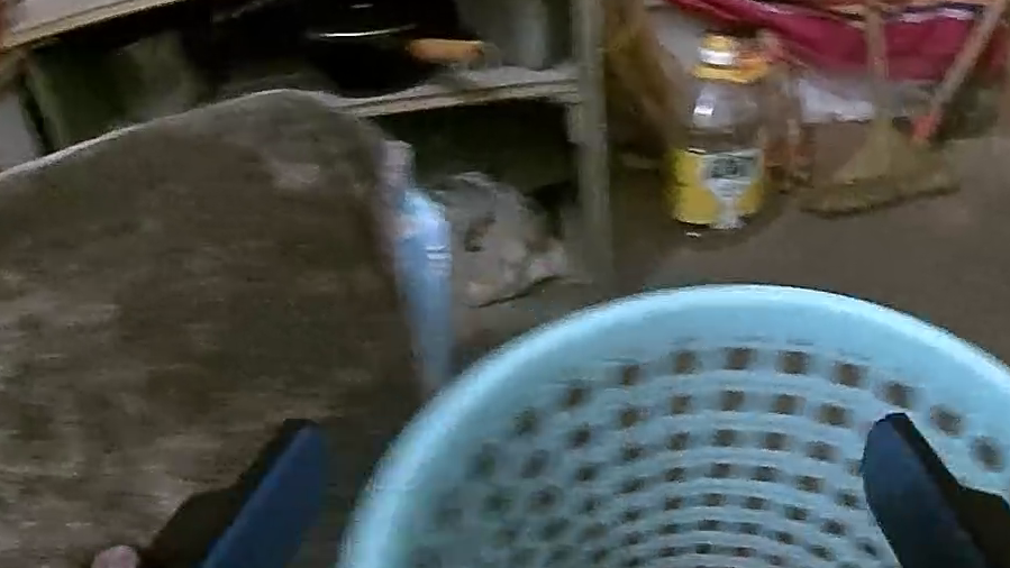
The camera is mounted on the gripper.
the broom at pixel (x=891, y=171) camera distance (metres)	1.202
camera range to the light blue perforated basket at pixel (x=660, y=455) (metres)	0.299
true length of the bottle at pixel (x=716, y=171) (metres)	0.313
